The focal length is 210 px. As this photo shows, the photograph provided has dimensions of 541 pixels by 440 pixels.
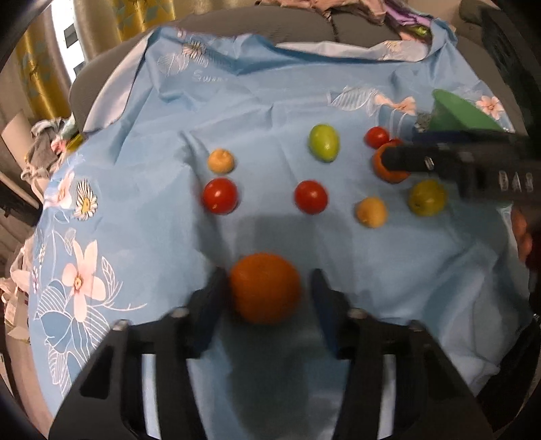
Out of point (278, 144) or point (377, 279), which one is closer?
point (377, 279)

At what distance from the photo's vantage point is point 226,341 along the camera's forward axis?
0.325 ft

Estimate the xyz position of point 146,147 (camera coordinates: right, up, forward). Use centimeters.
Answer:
(-15.2, 9.0, 20.9)

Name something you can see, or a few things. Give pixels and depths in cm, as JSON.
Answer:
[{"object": "blue flowered cloth", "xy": [270, 101], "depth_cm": 23.3}, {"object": "green fruit", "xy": [323, 142], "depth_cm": 19.3}, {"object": "large orange", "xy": [265, 292], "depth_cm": 9.9}]

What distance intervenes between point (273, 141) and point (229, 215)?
11.0 centimetres

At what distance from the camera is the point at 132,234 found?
16.7 cm

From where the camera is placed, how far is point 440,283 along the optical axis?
116 mm

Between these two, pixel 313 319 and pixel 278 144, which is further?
pixel 278 144

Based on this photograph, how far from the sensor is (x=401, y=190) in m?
0.182

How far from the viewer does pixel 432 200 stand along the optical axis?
14.3 cm

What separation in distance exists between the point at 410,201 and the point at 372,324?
0.144 metres

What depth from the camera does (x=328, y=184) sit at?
0.192m

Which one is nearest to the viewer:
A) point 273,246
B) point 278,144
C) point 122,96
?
point 273,246

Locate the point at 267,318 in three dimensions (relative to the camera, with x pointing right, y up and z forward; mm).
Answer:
(-2, -50, 100)

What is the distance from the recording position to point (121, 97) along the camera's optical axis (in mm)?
331

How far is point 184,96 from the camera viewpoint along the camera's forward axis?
11.94 inches

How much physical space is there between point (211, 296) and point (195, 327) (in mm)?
22
